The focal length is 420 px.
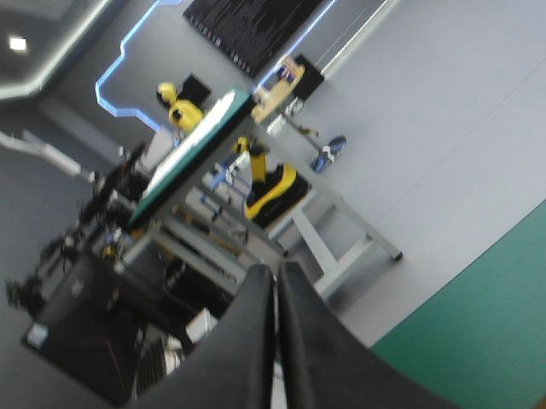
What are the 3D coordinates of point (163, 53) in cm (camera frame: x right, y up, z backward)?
(-132.2, 162.7, -527.3)

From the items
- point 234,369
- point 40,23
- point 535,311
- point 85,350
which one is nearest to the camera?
point 234,369

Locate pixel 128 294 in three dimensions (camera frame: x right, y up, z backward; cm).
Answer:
(-55.0, -43.3, -165.4)

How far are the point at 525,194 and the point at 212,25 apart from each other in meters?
4.416

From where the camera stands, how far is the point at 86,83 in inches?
212.82

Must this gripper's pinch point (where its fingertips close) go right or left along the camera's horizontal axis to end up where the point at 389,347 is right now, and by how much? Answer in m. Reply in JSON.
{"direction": "right", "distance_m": 0.182}

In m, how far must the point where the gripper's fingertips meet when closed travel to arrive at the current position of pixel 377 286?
1.667

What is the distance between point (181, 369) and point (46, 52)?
5650mm

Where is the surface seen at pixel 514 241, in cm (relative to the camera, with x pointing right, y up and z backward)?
(35.8, -8.5, -62.5)

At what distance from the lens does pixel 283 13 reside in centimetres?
504.5

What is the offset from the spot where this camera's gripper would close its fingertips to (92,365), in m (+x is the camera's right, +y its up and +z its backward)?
(-0.612, -0.598, -1.348)

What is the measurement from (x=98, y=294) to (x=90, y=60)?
4.454 meters

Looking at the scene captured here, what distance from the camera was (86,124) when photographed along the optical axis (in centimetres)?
551.3

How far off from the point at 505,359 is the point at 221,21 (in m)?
5.131

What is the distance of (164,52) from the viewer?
526.9 cm

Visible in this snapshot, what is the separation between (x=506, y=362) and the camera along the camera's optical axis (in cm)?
49.9

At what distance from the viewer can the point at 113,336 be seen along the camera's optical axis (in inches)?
62.38

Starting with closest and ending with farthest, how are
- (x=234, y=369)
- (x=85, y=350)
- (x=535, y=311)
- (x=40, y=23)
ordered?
(x=234, y=369)
(x=535, y=311)
(x=85, y=350)
(x=40, y=23)

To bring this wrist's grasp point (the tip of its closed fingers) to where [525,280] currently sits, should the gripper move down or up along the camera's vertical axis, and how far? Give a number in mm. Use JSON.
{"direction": "down", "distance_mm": 97}

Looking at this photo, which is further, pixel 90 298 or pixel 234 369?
pixel 90 298

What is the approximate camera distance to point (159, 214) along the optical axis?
205.7 centimetres

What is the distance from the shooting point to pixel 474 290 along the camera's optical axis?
2.007ft

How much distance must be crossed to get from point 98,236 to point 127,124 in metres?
3.505

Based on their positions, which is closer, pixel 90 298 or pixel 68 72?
pixel 90 298

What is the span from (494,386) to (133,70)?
5502 mm

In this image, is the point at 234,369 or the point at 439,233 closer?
the point at 234,369

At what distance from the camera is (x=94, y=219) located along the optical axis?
231.8 centimetres
